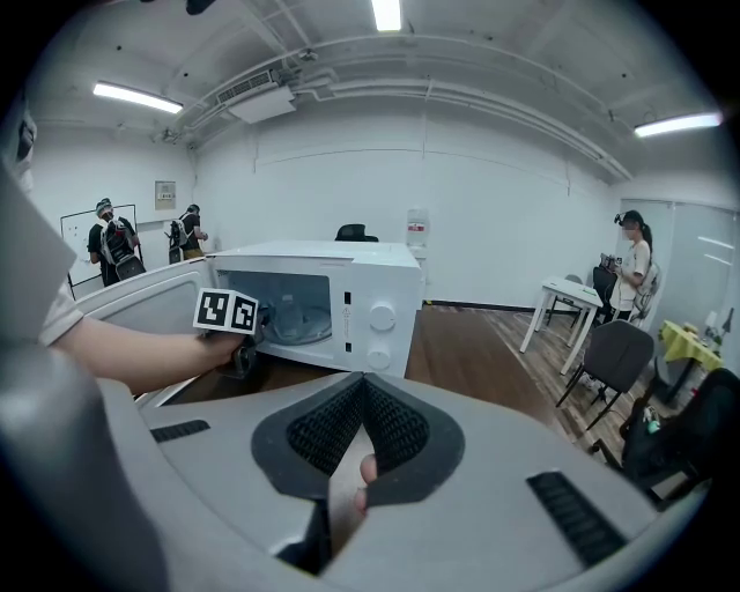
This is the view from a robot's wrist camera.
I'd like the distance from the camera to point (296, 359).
0.36 meters

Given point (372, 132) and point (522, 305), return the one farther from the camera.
Point (522, 305)

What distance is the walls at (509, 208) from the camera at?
1.90 meters

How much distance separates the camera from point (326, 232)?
2.45 meters

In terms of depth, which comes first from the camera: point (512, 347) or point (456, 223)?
Point (512, 347)

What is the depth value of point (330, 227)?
2.41 meters

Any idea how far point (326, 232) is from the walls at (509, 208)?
2.64 meters

